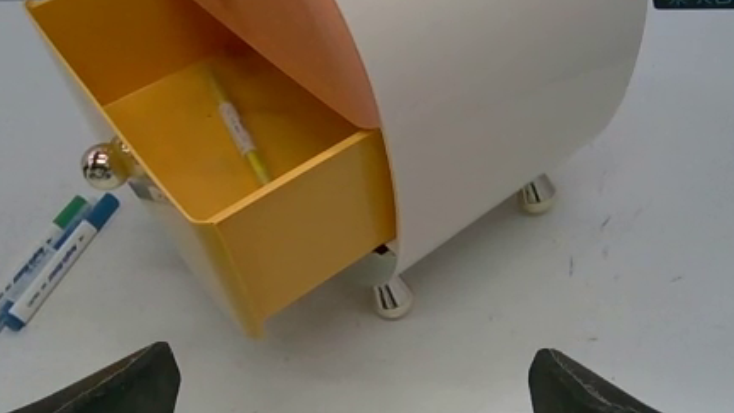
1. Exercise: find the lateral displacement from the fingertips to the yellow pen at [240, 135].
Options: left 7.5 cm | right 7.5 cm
left 7.5 cm
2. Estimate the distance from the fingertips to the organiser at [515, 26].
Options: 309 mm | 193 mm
193 mm
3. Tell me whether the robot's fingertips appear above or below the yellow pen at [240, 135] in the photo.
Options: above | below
below
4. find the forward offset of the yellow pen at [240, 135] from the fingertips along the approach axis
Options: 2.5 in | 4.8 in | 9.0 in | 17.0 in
9.0 in
